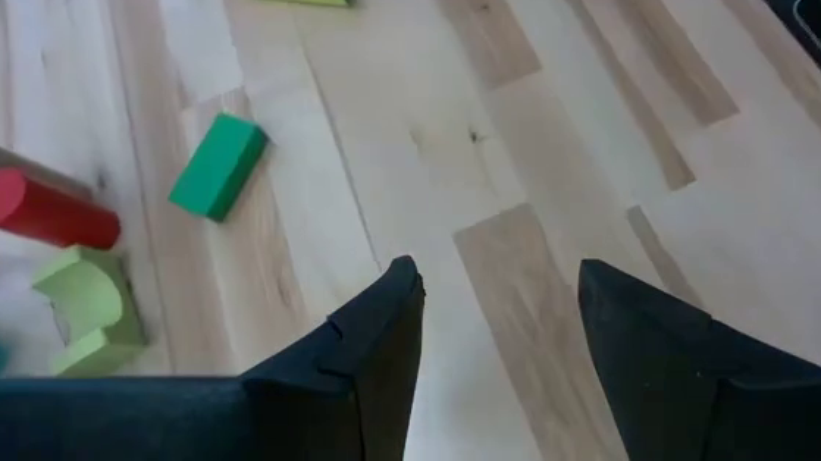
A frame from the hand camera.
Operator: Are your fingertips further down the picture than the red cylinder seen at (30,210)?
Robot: yes
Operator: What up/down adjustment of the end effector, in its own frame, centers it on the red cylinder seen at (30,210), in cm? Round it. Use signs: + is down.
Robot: 3
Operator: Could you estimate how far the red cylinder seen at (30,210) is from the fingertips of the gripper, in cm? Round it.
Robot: 25
